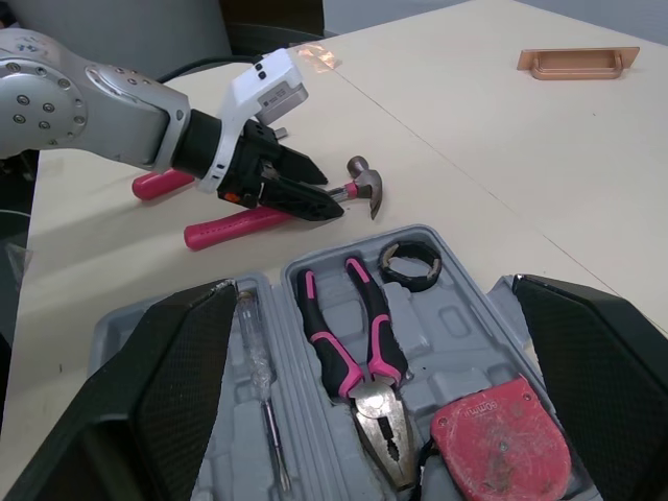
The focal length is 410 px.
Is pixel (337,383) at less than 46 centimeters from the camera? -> yes
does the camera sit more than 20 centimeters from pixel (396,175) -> yes
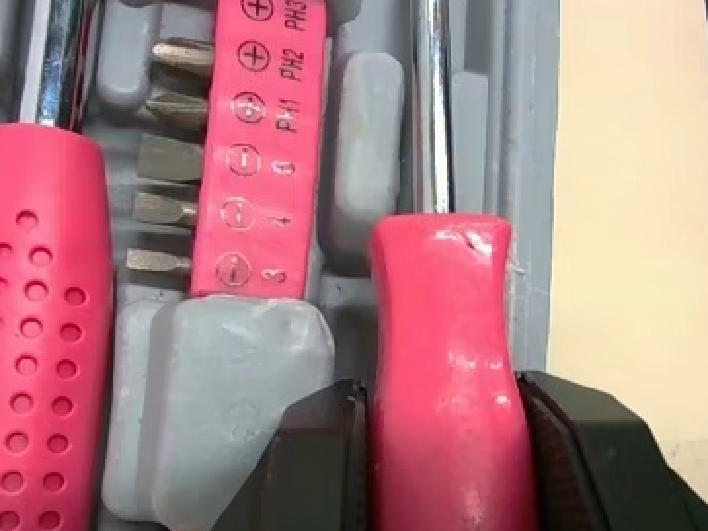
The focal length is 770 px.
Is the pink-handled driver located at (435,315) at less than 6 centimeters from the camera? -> no
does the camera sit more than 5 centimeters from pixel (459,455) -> yes
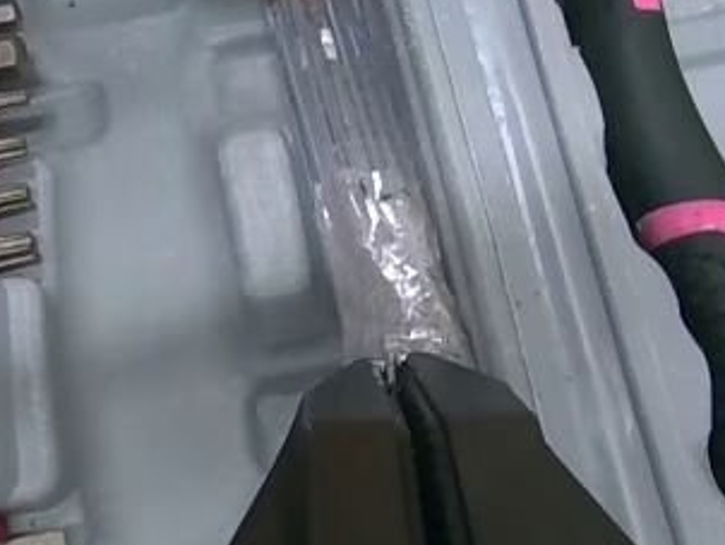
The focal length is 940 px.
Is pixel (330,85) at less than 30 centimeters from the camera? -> yes
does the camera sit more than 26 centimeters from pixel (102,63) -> no
